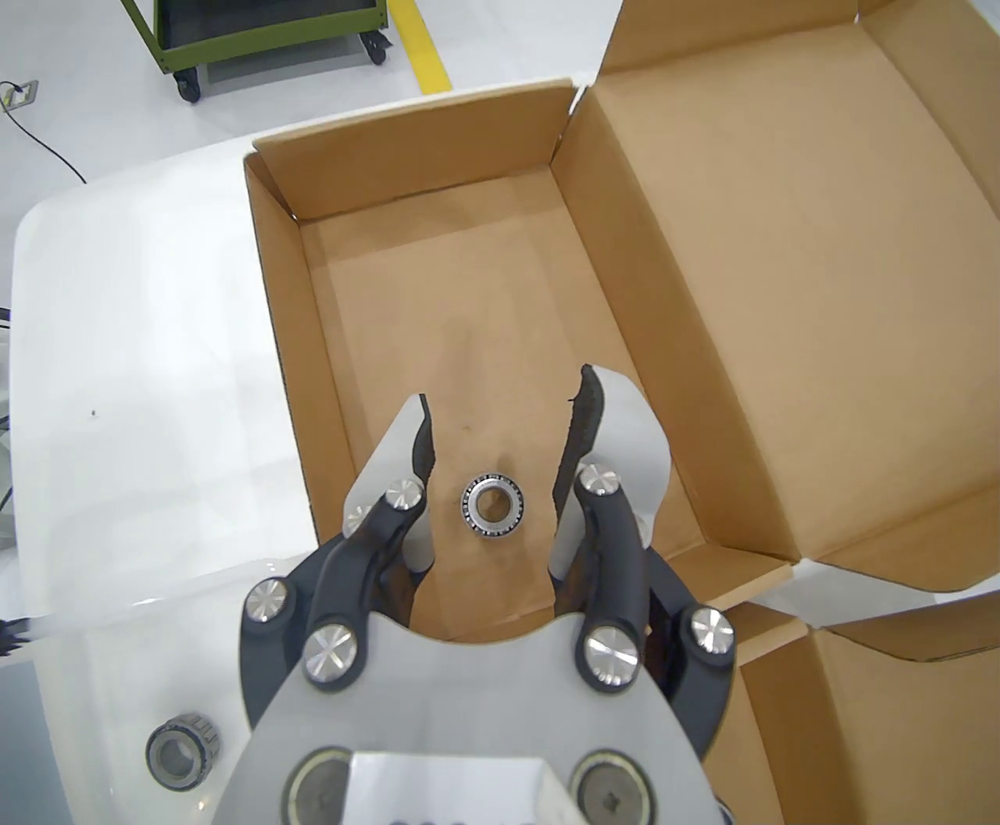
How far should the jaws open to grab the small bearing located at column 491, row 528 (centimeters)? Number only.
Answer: 3.6
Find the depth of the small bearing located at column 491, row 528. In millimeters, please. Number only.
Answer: 211
